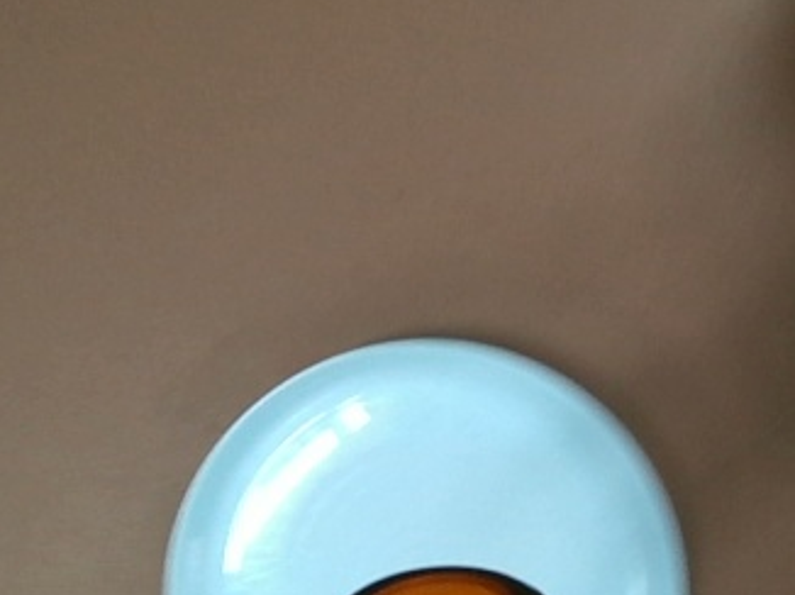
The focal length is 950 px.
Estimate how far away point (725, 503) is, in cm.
35.6
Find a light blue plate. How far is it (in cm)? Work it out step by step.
Location: (403, 457)
Edges: (177, 523), (677, 526)
Apparent size = √((677 - 177)² + (526 - 523)²) = 500 px
Actual size ≈ 18.2 cm
Depth = focal length · actual size / apparent size = 950 · 18.2 / 500 = 34.6 cm
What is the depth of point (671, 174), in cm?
35.5
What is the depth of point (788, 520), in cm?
35.6
